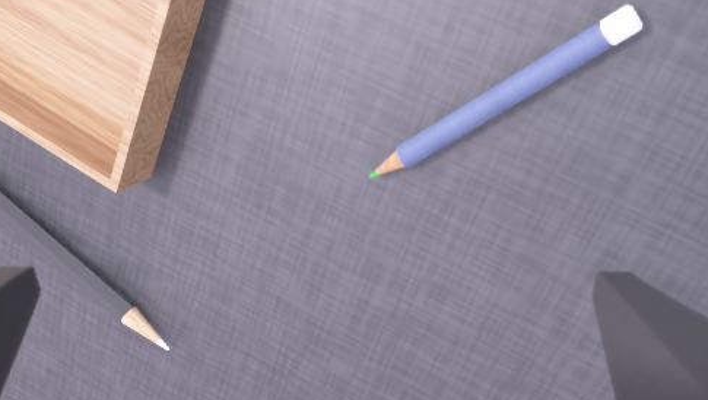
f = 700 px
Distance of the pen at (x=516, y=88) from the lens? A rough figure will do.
22 cm

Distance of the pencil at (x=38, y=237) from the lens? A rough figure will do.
32 cm

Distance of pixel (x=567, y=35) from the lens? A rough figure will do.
22 cm

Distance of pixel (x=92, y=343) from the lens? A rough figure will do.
35 cm

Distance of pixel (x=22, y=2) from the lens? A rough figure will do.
29 cm

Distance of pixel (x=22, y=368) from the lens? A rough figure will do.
37 cm

